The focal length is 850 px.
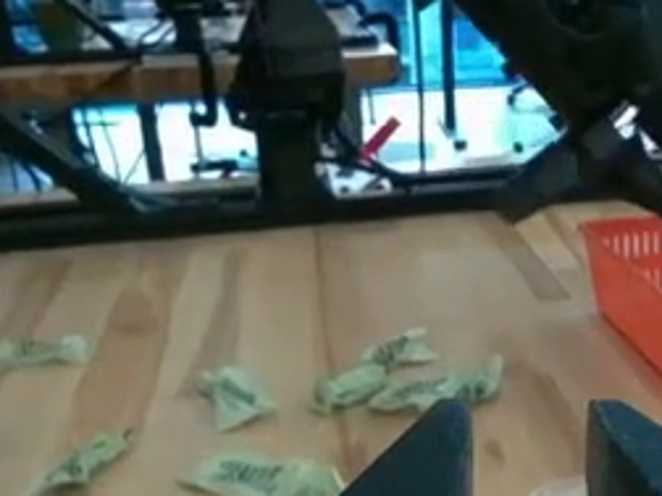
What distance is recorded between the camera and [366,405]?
455 mm

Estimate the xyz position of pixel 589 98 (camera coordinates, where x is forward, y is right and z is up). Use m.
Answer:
(0.451, 0.140, 0.081)

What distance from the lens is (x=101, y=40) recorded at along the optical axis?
71.97 inches

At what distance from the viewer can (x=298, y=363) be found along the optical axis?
50.8cm

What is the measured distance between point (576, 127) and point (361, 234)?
28.9 cm

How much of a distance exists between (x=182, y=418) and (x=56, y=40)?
1.54 meters

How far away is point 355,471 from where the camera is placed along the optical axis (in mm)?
398

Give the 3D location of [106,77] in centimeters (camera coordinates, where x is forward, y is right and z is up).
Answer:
(171.2, -40.9, 31.7)

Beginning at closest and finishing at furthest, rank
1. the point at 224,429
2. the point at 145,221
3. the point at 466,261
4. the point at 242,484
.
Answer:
the point at 242,484
the point at 224,429
the point at 466,261
the point at 145,221

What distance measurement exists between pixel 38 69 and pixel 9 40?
6.02 inches

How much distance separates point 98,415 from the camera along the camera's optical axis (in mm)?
471

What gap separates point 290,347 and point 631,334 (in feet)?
0.67

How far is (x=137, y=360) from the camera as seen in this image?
1.736ft

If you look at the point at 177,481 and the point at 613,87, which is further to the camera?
the point at 613,87

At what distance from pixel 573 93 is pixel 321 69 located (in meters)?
0.28

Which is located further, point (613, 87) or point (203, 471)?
point (613, 87)

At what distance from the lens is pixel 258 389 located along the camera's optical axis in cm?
47.3

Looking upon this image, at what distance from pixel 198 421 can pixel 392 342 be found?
123 mm

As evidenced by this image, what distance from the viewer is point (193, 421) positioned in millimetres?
458

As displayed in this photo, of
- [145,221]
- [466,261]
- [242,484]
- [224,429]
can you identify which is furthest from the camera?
[145,221]

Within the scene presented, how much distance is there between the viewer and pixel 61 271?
69.6cm

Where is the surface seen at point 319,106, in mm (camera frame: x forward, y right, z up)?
(730, -6, 117)

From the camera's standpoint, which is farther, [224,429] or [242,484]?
[224,429]
